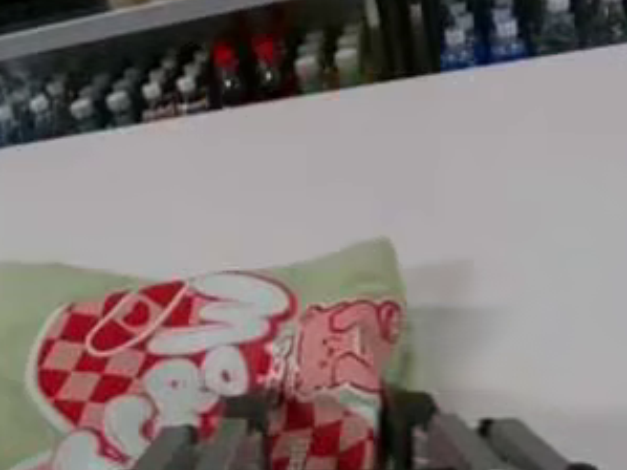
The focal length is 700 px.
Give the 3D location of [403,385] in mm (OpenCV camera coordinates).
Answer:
(31, 52, 241)

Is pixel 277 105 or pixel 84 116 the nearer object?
pixel 277 105

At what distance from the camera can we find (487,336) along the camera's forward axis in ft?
0.83

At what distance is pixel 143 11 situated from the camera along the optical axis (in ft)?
3.80

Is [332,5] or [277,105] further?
[332,5]

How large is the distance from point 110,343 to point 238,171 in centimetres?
15.7

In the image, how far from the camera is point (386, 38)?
1.06 m

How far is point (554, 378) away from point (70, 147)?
390 millimetres

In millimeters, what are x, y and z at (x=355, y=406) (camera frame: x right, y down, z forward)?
(13, 53, 216)

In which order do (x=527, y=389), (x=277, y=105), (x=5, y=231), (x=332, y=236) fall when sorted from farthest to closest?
1. (x=277, y=105)
2. (x=5, y=231)
3. (x=332, y=236)
4. (x=527, y=389)

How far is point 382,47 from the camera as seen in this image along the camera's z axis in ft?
3.48

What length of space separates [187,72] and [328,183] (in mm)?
998

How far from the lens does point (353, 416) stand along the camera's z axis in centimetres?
21.3

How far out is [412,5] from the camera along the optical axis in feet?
3.43

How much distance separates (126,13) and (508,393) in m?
1.09

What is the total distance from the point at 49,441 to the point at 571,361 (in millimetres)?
192

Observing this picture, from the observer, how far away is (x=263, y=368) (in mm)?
246

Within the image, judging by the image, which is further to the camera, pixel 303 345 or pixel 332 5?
pixel 332 5

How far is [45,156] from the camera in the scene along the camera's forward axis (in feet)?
1.63

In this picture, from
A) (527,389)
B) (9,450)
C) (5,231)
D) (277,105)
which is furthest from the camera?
(277,105)

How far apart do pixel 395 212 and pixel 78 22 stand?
1.01 metres

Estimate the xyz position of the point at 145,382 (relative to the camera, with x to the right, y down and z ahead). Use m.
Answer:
(-0.063, 0.056, 0.260)

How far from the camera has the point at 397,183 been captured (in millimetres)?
358
